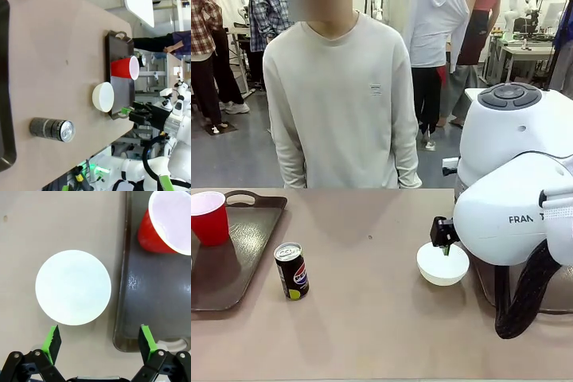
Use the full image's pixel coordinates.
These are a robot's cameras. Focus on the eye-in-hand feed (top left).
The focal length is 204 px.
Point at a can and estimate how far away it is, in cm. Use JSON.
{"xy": [51, 129], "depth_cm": 50.8}
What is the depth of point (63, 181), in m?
0.95
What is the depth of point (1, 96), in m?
0.45
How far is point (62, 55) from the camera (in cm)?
68.5
